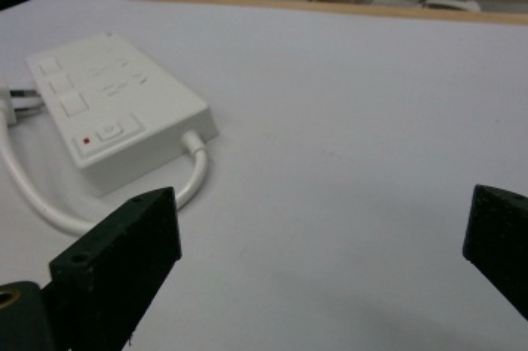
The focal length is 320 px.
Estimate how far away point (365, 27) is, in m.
0.341
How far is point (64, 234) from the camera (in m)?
0.176
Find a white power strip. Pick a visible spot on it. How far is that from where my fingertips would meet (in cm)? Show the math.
Where the fingertips would meet: pixel (318, 196), depth ≈ 11.2 cm
White power strip: pixel (123, 110), depth ≈ 21.6 cm
Ahead = object depth − fingertip depth = 21.6 − 11.2 = 10.4 cm
Right of the fingertips ≈ -12.3 cm
Down from the fingertips ≈ -5.2 cm
Total distance = √(ahead² + right² + down²) = √(10.4² + (-12.3)² + (-5.2)²) = 16.9 cm
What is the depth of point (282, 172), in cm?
19.5
